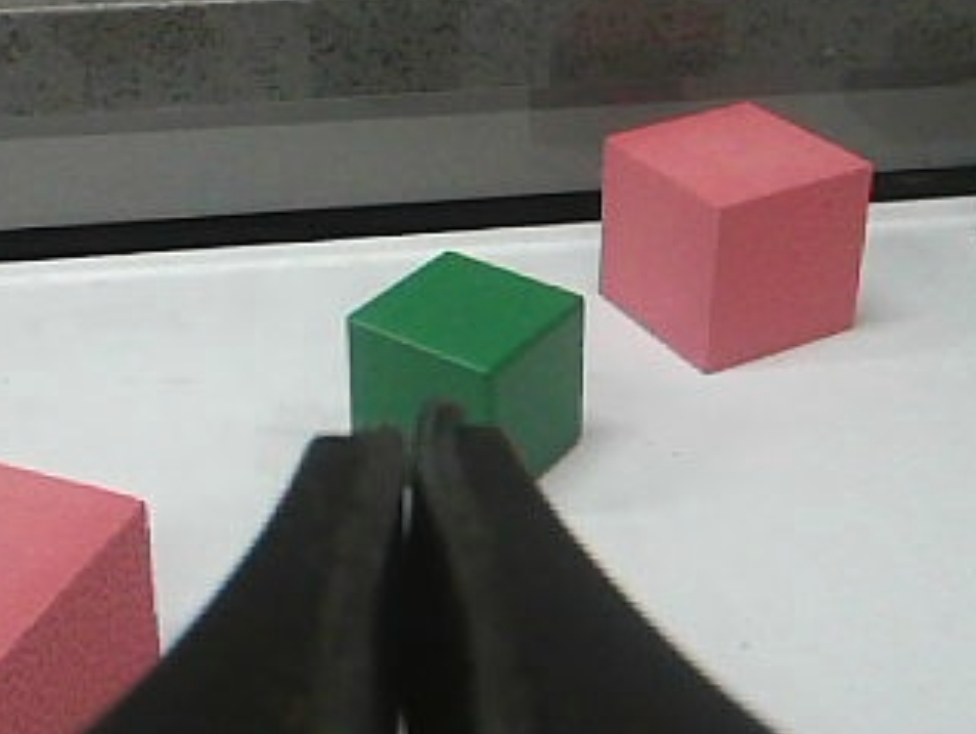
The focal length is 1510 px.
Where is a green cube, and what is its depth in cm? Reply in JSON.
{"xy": [468, 333], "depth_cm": 40.2}
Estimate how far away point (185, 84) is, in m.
0.517
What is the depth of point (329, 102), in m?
0.530
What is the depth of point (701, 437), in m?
0.438
